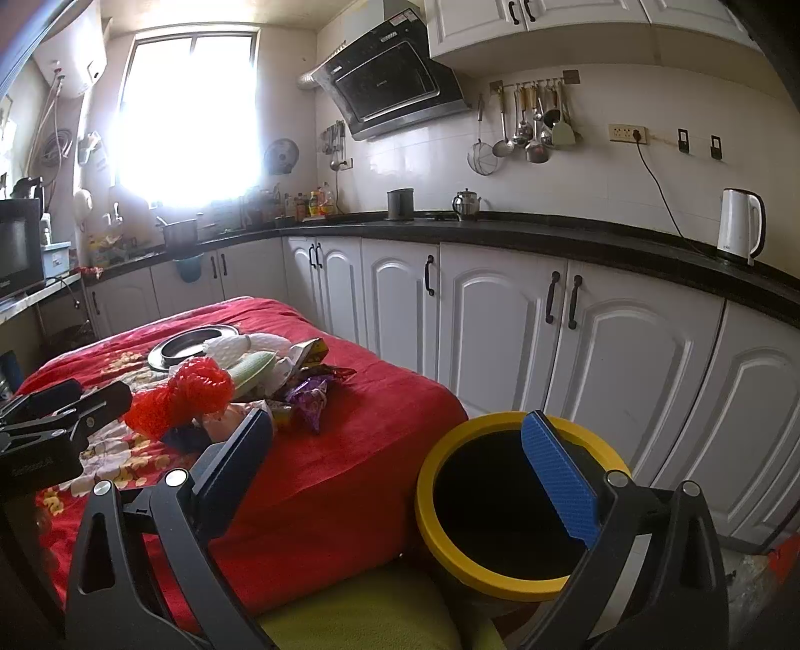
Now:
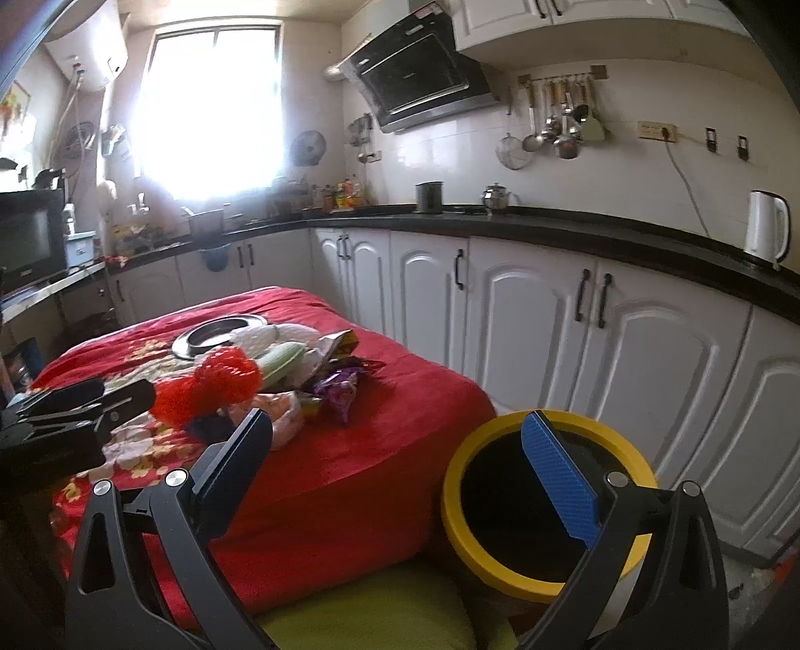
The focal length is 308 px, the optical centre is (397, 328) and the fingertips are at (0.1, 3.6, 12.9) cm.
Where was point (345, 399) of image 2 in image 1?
[316, 407]
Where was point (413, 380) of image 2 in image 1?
[383, 386]
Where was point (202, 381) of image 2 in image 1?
[176, 391]
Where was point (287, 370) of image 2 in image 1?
[258, 379]
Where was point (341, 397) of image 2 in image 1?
[311, 405]
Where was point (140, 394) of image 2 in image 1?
[115, 399]
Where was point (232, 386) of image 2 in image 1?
[205, 396]
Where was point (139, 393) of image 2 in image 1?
[114, 397]
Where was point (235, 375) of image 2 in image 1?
[208, 385]
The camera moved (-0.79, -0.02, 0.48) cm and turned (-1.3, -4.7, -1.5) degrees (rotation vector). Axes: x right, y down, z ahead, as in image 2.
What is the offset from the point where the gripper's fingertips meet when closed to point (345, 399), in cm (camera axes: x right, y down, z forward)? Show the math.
Match in image 1: (316, 407)
Lens distortion: small
Without the rotation = (316, 407) rotated by (1.3, 4.7, 1.5) degrees = (341, 396)
Shift in x = 341 − 345 = -4 px, too small to triangulate
Depth by eye ≈ 32.7 cm
Right of the camera ≈ -5.7 cm
Down from the camera ≈ 7.7 cm
From the fingertips = (right, down, depth) − fingertips = (-5.7, 7.7, 32.7) − (0.1, 3.6, 12.9) = (-5.8, 4.1, 19.8) cm
Between the fingers? no
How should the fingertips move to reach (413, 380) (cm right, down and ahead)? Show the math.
Match in image 1: (383, 386)
Lens distortion: small
Without the rotation = (383, 386) rotated by (1.3, 4.7, 1.5) degrees = (407, 379)
Shift in x = 407 − 413 = -6 px, too small to triangulate
Depth by eye ≈ 39.3 cm
Right of the camera = (x − centre x) × depth / focal length = (413 − 397) × 39.3 / 308 = 2.0 cm
Down from the camera = (y − centre y) × depth / focal length = (380 − 328) × 39.3 / 308 = 6.6 cm
From the fingertips = (right, down, depth) − fingertips = (2.0, 6.6, 39.3) − (0.1, 3.6, 12.9) = (1.9, 3.0, 26.4) cm
Between the fingers? no
